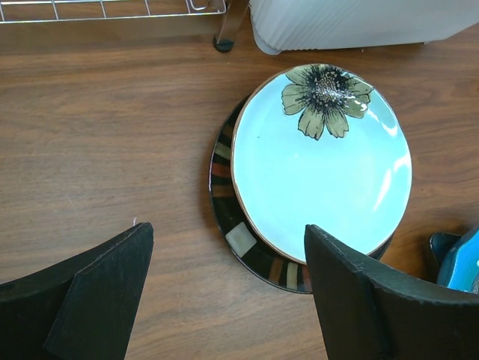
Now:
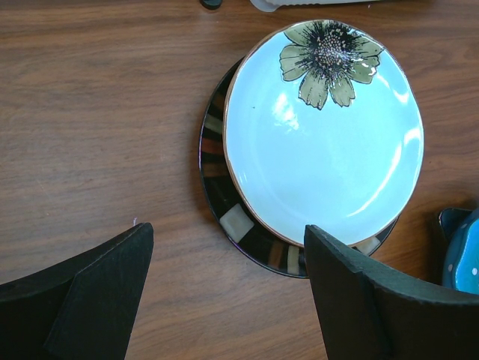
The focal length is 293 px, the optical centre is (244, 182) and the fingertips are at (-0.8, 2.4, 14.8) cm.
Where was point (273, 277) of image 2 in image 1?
[274, 293]
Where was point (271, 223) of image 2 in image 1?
[272, 239]
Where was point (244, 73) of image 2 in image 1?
[250, 108]
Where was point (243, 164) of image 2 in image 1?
[248, 186]
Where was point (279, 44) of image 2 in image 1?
[281, 84]
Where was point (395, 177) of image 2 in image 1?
[386, 200]
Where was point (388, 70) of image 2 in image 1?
[377, 106]
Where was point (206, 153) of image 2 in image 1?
[216, 176]
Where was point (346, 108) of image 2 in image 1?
[341, 139]
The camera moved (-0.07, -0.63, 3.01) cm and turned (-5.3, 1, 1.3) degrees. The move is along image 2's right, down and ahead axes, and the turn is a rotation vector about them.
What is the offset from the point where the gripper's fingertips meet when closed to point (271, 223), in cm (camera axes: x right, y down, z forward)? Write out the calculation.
Same point in image 1: (272, 239)
Lens distortion: small
Without the rotation = (272, 239) rotated by (5.3, -1, -1.3) degrees = (267, 211)
Disparity in y = 211 - 223 = -12 px
Pixels from centre = 211 - 182 = 29 px
Depth = (focal length * move down - pixels from centre * move ahead) / disparity = (293 * (-0.63) - 29 * 3.01) / (-12) = (-184.59 - 87.29) / (-12) = -271.88 / (-12) = 22.7 cm
Right of the camera = (x - centre x) * depth / focal length = (271 - 244) * 22.7 / 293 = 2.1 cm
Down from the camera = (y - centre y) * depth / focal length = (223 - 182) * 22.7 / 293 = 3.2 cm
From the fingertips = (right, down, depth) - fingertips = (2.1, 3.2, 22.7) - (-0.8, 2.4, 14.8) = (2.9, 0.8, 7.9) cm
Is that point where the fingertips would close? no
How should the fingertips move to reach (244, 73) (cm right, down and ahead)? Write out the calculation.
Same point in image 1: (250, 108)
Lens distortion: small
Without the rotation = (250, 108) rotated by (5.3, -1, -1.3) degrees = (243, 78)
Disparity in y = 78 - 73 = 5 px, too small to triangulate
Estimated depth ≈ 22.5 cm
Right of the camera = (x - centre x) * depth / focal length = (244 - 244) * 22.5 / 293 = 0.0 cm
Down from the camera = (y - centre y) * depth / focal length = (73 - 182) * 22.5 / 293 = -8.4 cm
From the fingertips = (right, down, depth) - fingertips = (0.0, -8.4, 22.5) - (-0.8, 2.4, 14.8) = (0.8, -10.8, 7.7) cm
Is that point where the fingertips would close? no
